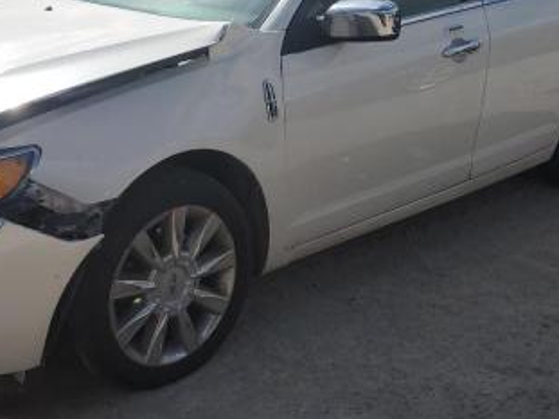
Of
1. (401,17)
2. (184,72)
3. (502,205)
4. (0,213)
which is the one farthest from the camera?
(502,205)

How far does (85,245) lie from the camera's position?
2.99m

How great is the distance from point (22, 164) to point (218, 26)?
1.00 m

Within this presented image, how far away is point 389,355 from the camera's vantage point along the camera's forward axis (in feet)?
12.5

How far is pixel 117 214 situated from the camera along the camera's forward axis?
309 cm

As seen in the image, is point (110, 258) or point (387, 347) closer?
point (110, 258)

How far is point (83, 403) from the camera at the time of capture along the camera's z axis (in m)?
3.36

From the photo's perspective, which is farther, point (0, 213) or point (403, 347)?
point (403, 347)

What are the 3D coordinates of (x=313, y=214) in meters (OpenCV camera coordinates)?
(0.13, 0.02, 3.88)

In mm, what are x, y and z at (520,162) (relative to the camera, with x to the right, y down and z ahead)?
(1174, -233, 5095)

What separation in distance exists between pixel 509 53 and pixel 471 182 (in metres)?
0.61

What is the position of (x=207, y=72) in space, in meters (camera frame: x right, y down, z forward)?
(-0.24, -0.46, 3.39)

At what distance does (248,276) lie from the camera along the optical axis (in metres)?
3.66

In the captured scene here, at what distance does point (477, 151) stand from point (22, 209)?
8.07 feet

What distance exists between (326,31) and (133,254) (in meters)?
1.10

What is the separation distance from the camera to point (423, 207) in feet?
14.8

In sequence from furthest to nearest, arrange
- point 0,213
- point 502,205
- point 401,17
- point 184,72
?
point 502,205 > point 401,17 > point 184,72 > point 0,213

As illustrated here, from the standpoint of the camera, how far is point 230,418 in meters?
3.33

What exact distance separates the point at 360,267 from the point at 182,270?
4.55ft

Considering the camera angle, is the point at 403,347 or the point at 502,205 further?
the point at 502,205

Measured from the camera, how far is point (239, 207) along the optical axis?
11.5ft

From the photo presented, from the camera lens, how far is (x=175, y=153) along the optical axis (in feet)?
10.6

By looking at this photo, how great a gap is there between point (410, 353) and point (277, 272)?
2.80 ft
